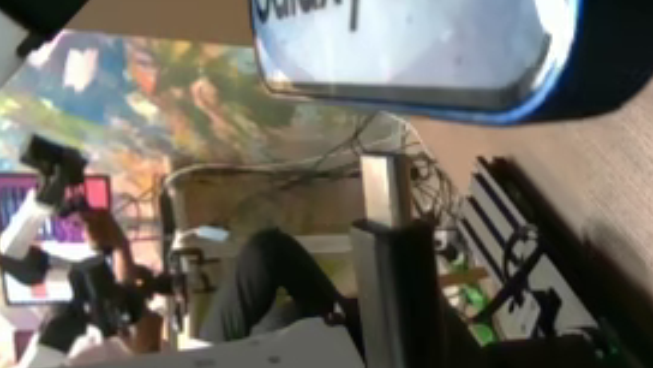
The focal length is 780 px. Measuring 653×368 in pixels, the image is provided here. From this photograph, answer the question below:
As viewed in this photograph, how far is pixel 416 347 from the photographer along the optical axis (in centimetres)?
8.7

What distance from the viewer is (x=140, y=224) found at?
2559mm

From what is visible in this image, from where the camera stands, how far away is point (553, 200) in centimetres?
49.5

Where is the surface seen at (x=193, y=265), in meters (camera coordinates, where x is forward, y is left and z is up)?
(2.212, 0.361, -0.228)

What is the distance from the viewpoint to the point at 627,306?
0.420 meters

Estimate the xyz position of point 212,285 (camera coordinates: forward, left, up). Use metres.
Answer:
(2.152, 0.301, -0.275)

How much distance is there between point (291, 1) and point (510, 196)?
44.3 centimetres

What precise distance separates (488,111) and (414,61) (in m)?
0.012

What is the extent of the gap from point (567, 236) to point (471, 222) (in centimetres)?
8.8

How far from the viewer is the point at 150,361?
0.338 m

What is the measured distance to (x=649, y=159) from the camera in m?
0.404

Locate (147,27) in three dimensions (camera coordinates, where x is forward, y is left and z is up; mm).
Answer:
(804, 172, 153)

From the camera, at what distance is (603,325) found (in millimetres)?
405

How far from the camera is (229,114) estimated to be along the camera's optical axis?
2.631m

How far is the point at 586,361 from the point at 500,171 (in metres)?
0.195

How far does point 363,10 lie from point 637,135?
386mm

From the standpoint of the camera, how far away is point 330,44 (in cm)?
7.8
